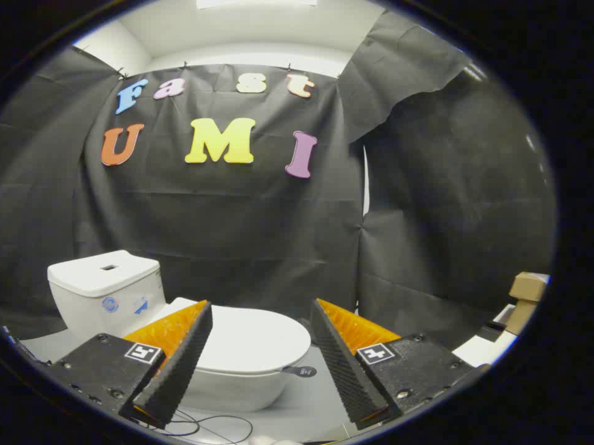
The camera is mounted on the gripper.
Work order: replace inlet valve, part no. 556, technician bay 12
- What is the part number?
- The part number is 556.
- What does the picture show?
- A fisheye view past two gripper fingers shows a white toilet in front of black sheeting with colorful letters on it.
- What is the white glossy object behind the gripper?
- It is a toilet.
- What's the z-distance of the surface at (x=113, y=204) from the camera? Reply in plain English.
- Maybe 824 millimetres.
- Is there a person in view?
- No, nobody is visible.
